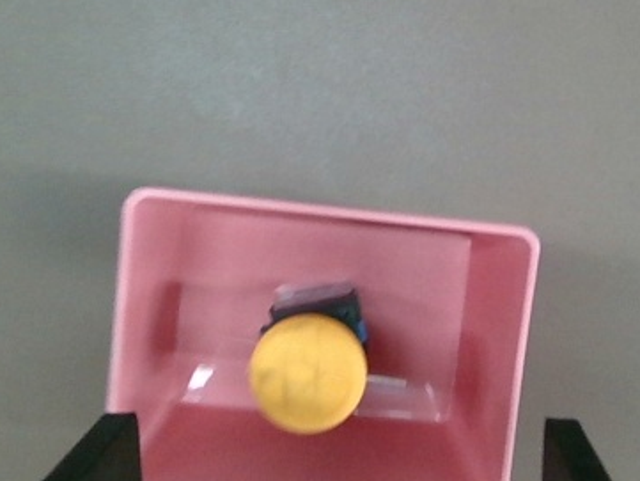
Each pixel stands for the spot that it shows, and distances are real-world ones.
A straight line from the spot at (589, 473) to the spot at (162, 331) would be 20.2 cm long.
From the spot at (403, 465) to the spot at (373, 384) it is 4.2 cm.
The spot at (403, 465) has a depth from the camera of 29.0 cm.
